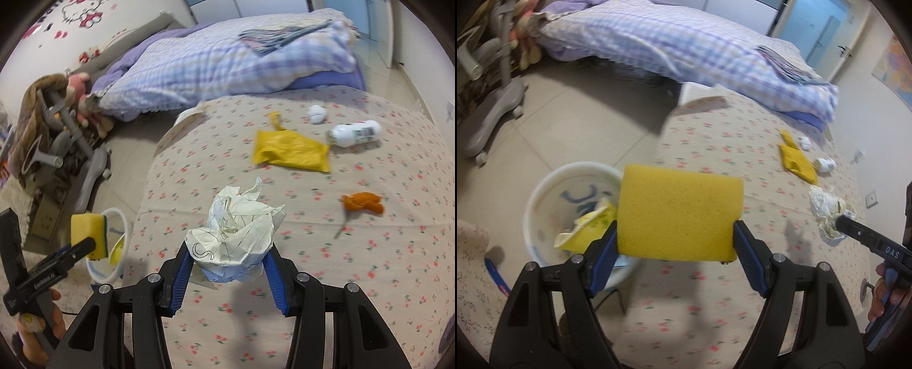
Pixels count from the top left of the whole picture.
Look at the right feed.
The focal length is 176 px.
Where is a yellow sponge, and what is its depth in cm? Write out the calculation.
Position in the image: (680, 213)
Opposite edges: (673, 260), (684, 170)
Size in the image = sqrt((684 - 673)**2 + (260 - 170)**2) = 91 px
Real size ~ 5.7 cm
Depth = focal length * real size / size in the image = 176 * 5.7 / 91 = 11.0 cm
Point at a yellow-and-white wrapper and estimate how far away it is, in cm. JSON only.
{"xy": [590, 224], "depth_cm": 24.0}
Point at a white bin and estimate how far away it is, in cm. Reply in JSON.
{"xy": [542, 199], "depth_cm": 21.0}
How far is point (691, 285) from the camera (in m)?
0.184
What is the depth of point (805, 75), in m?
0.339
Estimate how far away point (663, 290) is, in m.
0.178
